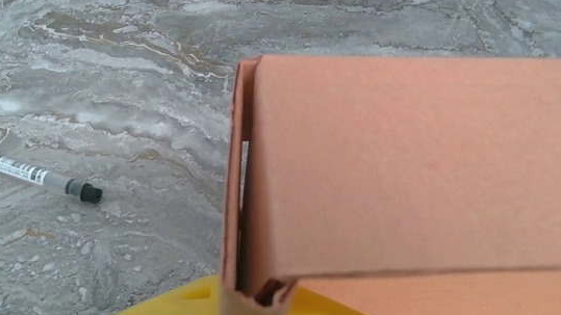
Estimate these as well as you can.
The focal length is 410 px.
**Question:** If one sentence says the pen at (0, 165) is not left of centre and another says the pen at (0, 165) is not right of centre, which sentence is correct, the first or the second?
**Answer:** the second

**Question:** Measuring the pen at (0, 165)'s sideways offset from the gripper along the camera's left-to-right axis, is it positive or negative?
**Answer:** negative

